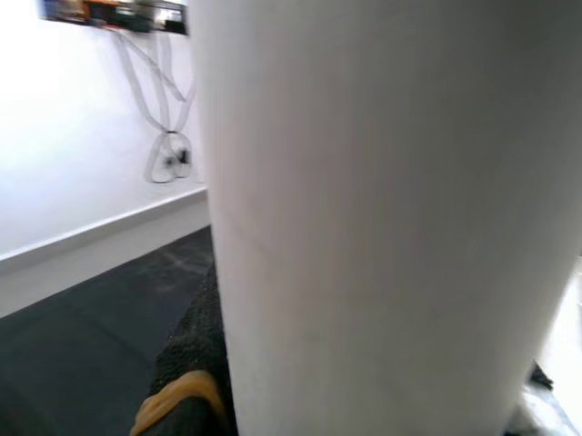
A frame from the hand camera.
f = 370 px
Query: What's the range from the camera to the spot at (x=392, y=399)?
(A) 5.9 centimeters
(B) 3.1 centimeters
Result: A
Query: How much distance separates the camera from the spot at (x=544, y=63)?
(A) 4.2 centimeters
(B) 6.1 centimeters
(C) 2.9 centimeters
(D) 8.8 centimeters
Result: A
Query: Need depth of the spot at (x=174, y=411) from the camera.
(A) 13.2 centimeters
(B) 6.1 centimeters
Result: B
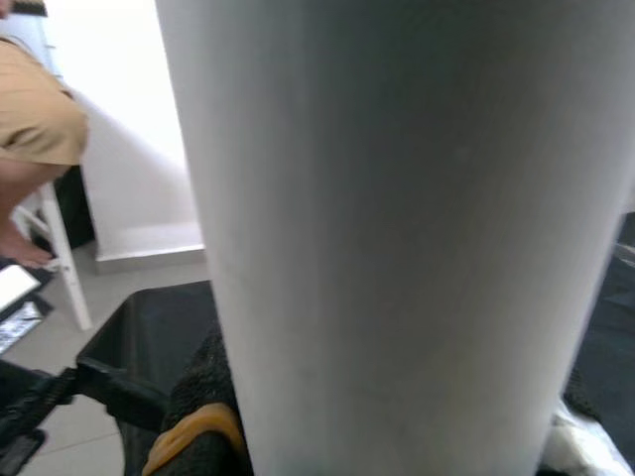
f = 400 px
Query: What's the range from the camera to the spot at (x=326, y=168)?
(A) 4.8 centimeters
(B) 2.3 centimeters
(C) 6.9 centimeters
(D) 3.3 centimeters
Result: A
Query: How much distance separates the camera from the spot at (x=373, y=211)?
(A) 4.8 centimeters
(B) 2.8 centimeters
(C) 8.3 centimeters
(D) 1.6 centimeters
Result: A
Query: Need depth of the spot at (x=580, y=204) from the camera.
(A) 2.8 centimeters
(B) 0.9 centimeters
(C) 4.9 centimeters
(D) 1.6 centimeters
Result: C
